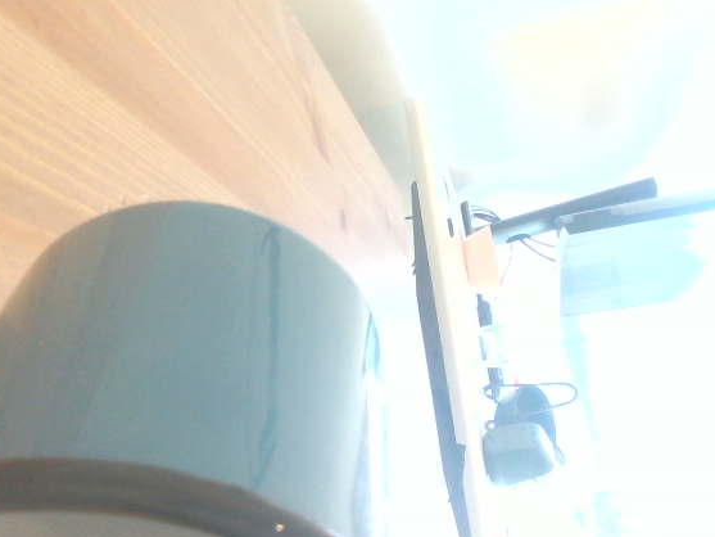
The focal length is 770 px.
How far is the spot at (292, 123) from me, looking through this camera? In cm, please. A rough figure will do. 45 cm
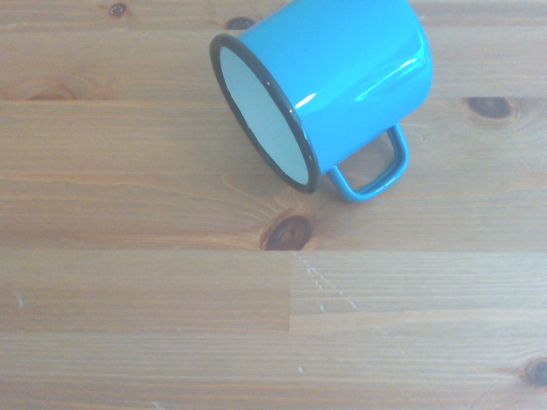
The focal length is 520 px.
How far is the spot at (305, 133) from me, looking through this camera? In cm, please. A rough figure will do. 22 cm
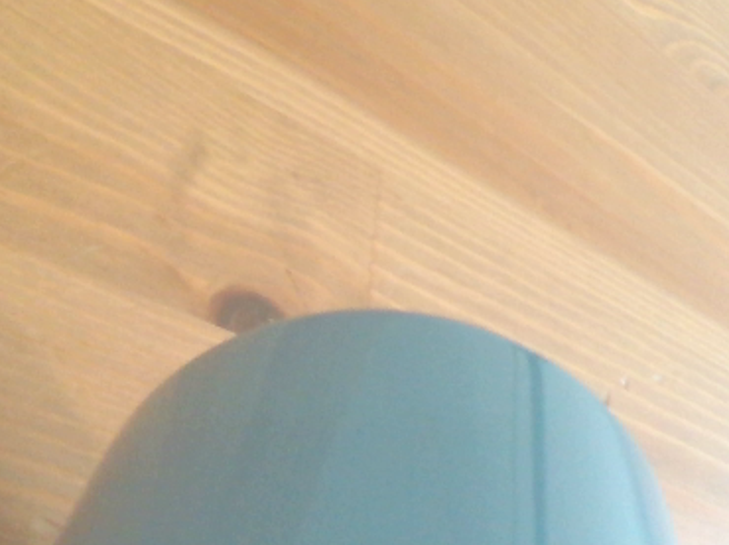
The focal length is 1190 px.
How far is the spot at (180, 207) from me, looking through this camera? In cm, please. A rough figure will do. 21 cm
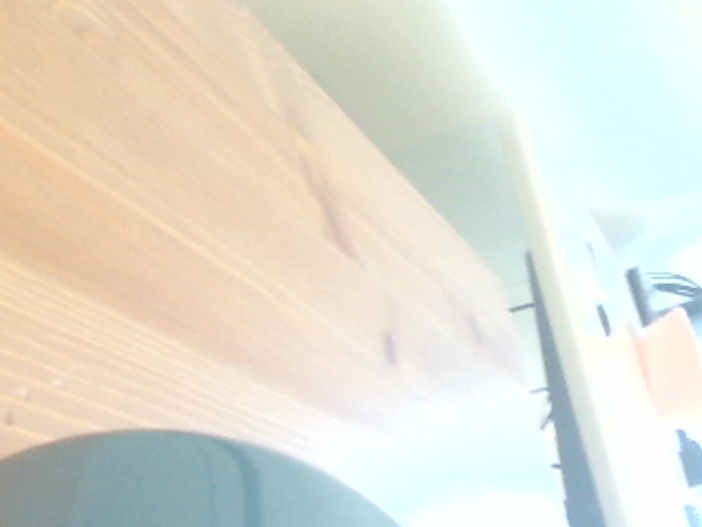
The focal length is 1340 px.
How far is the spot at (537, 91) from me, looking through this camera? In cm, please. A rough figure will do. 126 cm
